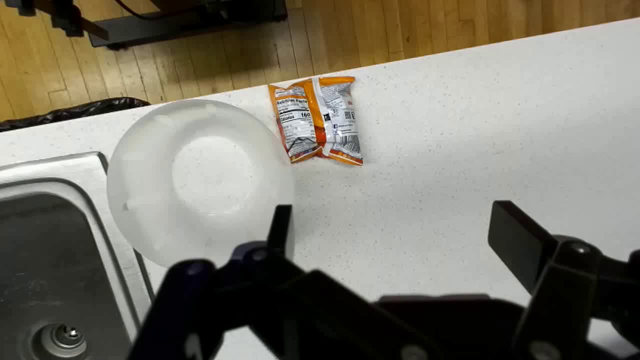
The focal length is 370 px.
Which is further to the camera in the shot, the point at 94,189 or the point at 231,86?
the point at 231,86

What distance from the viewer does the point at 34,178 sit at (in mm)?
445

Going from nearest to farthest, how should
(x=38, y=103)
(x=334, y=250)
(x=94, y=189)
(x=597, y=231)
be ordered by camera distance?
(x=94, y=189)
(x=334, y=250)
(x=597, y=231)
(x=38, y=103)

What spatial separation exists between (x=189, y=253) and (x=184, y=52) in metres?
0.959

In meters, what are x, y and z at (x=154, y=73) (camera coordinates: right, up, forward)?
(-0.555, 0.357, 1.211)

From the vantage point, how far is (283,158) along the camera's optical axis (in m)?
0.430

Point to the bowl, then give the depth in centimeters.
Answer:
(145, 195), 46.0 centimeters

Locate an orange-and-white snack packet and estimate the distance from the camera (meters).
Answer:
(320,119), 0.455 meters

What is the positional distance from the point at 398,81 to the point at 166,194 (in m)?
0.345

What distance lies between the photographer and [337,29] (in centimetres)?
129.1

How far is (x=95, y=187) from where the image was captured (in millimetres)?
459

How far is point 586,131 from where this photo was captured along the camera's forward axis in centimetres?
57.4

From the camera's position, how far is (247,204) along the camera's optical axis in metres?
0.498

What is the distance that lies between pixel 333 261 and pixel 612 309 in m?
0.452

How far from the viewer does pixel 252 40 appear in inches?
49.09

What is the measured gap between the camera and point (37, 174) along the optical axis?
1.458 feet

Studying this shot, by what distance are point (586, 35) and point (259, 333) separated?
2.101 feet

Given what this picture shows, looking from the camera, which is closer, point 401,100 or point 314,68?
point 401,100

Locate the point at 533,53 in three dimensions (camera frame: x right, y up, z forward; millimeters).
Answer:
(302, 185, 528)
